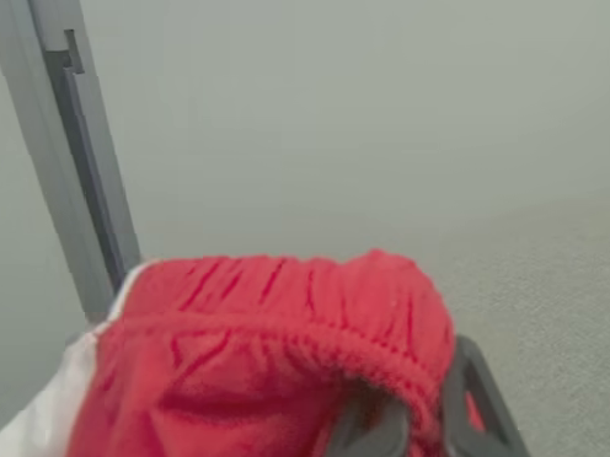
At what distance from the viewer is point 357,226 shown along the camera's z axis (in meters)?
0.788

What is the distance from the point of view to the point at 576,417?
27.1cm

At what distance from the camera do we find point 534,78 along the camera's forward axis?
0.862m

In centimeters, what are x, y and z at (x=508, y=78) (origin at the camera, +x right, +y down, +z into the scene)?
(28.1, -21.2, 83.4)

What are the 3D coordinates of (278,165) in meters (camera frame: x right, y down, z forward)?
(-0.026, -0.067, 0.695)

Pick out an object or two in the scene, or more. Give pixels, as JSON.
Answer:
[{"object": "garment", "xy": [205, 418]}]

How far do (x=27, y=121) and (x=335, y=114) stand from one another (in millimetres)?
301

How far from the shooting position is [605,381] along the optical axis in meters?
0.292

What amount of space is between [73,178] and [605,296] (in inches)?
18.14

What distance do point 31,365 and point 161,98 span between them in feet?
0.910

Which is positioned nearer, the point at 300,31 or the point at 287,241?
the point at 300,31

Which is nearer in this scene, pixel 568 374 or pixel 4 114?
pixel 568 374

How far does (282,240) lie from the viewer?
0.730m

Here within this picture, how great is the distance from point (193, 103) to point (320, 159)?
0.515 ft

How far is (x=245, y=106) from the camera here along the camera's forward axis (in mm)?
653

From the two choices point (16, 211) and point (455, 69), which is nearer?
point (16, 211)

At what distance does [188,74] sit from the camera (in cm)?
61.5

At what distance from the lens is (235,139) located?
2.163ft
